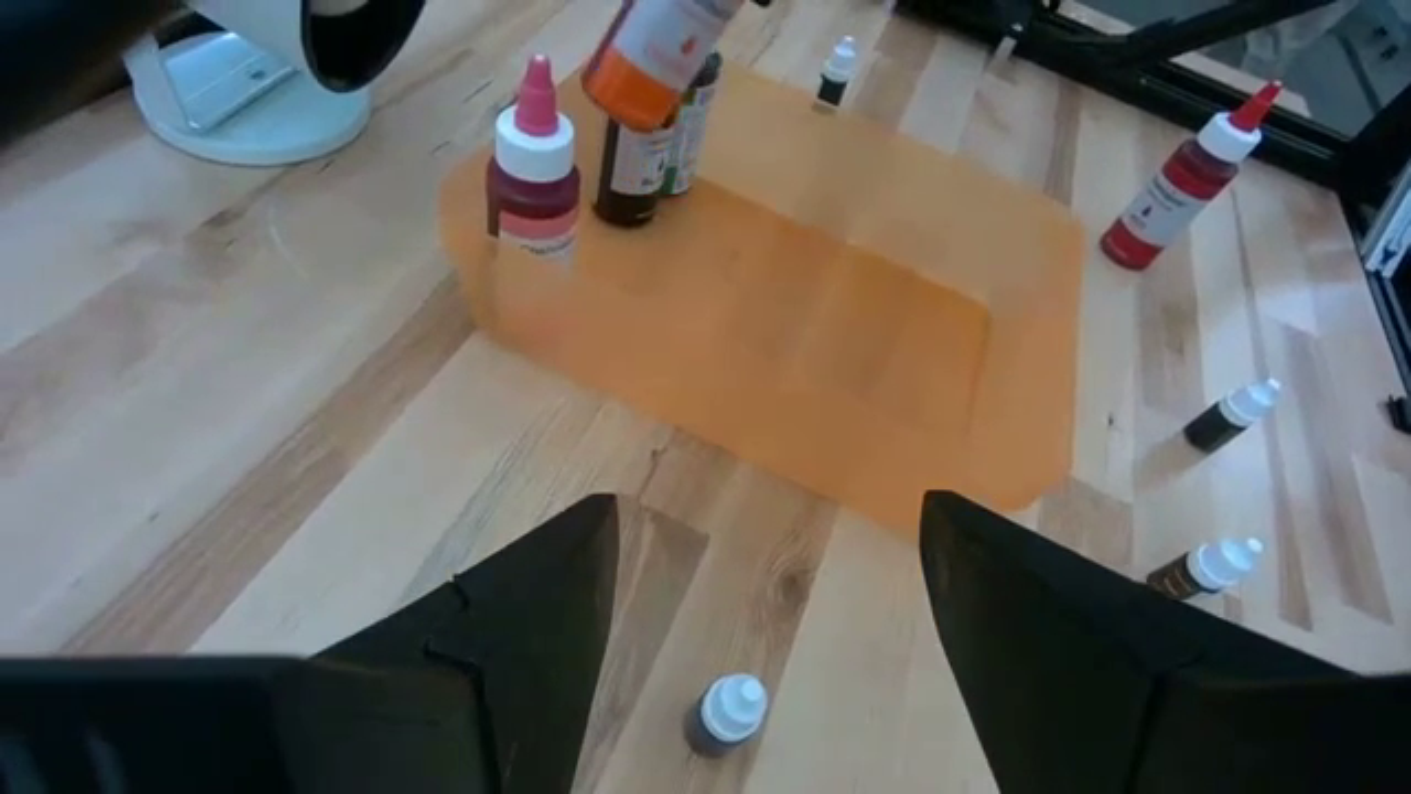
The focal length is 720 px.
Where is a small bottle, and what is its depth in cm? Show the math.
Location: (1198, 173)
Edge pixels: (1174, 152), (1217, 193)
Span in the image = √((1217 − 1174)² + (193 − 152)²) = 59 px
Actual span ≈ 3.4 cm
Depth = focal length × actual span ÷ span in the image = 720 × 3.4 ÷ 59 = 41.5 cm
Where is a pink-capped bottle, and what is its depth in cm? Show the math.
Location: (532, 173)
Edge pixels: (532, 58), (532, 250)
Span in the image = 250 − 58 = 192 px
Actual span ≈ 6.6 cm
Depth = focal length × actual span ÷ span in the image = 720 × 6.6 ÷ 192 = 24.8 cm
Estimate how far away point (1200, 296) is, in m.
0.465
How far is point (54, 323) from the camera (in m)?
0.271
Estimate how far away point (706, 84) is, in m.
0.345
